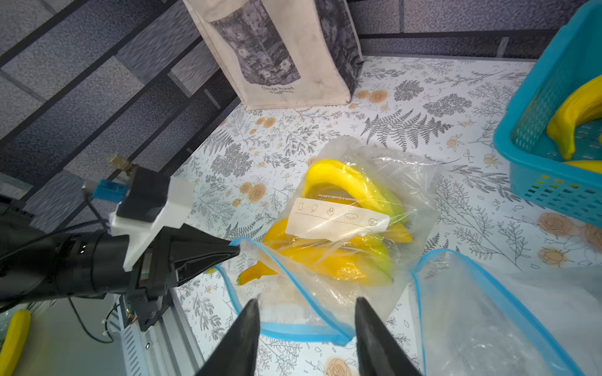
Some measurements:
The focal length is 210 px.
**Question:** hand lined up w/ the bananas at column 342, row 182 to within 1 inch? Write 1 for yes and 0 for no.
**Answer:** 0

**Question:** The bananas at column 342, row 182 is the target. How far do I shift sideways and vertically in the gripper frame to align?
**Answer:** right: 0.053 metres, then down: 0.040 metres

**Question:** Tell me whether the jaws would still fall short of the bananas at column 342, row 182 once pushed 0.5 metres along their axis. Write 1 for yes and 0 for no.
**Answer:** 0

